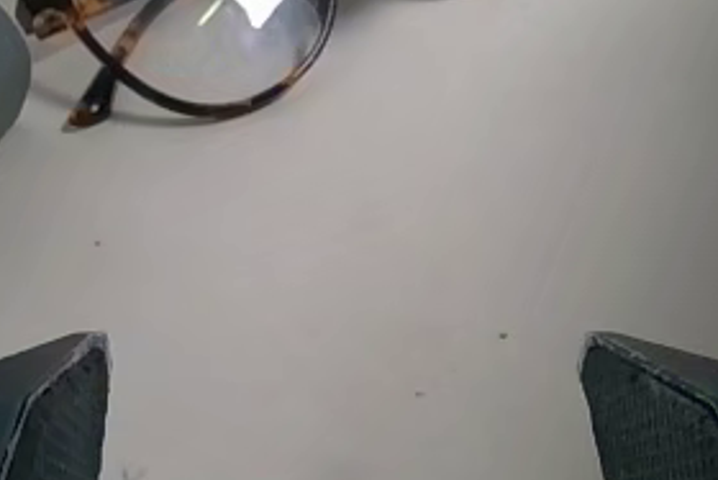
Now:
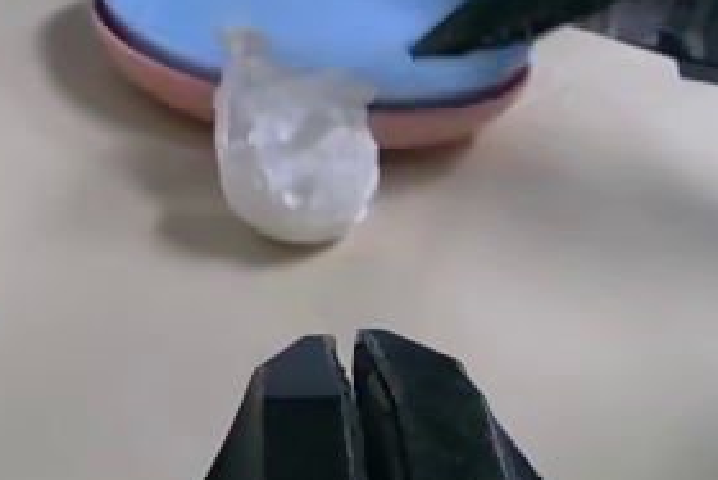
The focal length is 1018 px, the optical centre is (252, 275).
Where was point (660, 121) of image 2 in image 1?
out of view
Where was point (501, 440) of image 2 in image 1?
on the gripper
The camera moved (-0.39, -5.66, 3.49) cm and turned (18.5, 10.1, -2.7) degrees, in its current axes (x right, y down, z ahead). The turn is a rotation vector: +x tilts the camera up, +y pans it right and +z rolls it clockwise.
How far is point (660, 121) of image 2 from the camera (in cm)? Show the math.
Same point in image 1: out of view, so can't triangulate
Estimated depth ~ 44.3 cm
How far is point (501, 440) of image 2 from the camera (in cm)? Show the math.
Same point in image 1: it moves with the camera, so can't triangulate
Estimated depth ~ 7.5 cm
